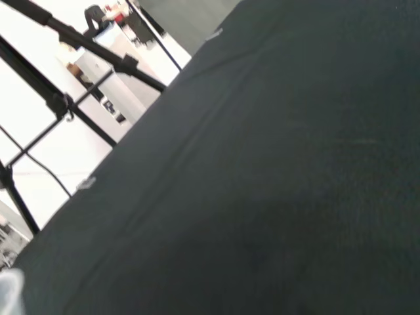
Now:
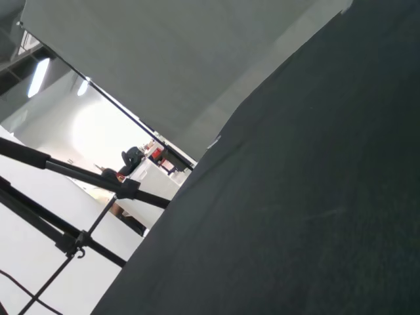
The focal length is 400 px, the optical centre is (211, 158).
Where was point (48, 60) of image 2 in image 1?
out of view
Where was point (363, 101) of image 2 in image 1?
[394, 49]
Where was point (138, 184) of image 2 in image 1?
[137, 62]
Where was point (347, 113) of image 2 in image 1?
[376, 55]
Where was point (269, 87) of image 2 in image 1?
out of view
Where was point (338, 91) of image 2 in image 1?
[367, 28]
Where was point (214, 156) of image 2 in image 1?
[218, 52]
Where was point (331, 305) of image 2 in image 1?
[359, 206]
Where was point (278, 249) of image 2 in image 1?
[308, 159]
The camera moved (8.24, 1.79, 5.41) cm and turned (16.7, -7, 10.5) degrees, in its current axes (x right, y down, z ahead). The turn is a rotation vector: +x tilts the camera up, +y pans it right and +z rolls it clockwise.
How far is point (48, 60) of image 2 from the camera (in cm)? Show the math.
Same point in image 1: out of view, so can't triangulate
Estimated depth ~ 643.2 cm
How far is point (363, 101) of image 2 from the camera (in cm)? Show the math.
Same point in image 1: (394, 49)
Lens distortion: small
Corrected for the turn = (394, 49) rotated by (-16.7, 7, -10.5) degrees = (433, 129)
Shift in x = 433 - 363 = 70 px
Pixels from centre = 433 - 211 = 222 px
Depth = (focal length * move right - pixels from centre * move ahead) / shift = (400 * 8.24 - 222 * 5.41) / 70 = (3296 - 1201.02) / 70 = 2094.98 / 70 = 29.9 cm
